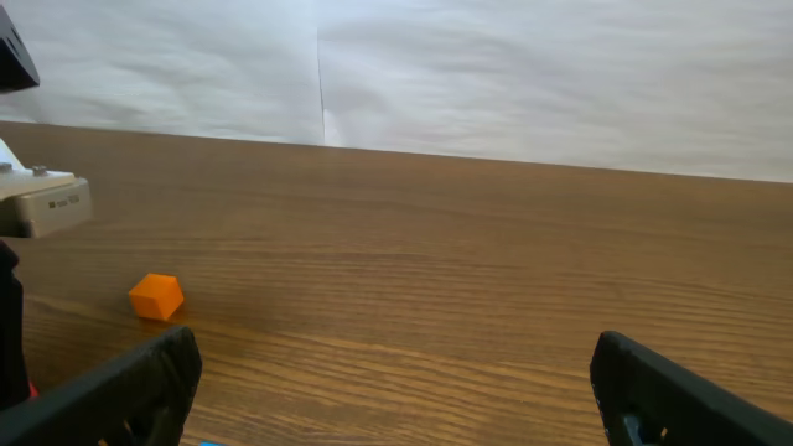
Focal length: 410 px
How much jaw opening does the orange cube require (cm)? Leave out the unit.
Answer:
4.4
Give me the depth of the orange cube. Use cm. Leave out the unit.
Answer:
33.0
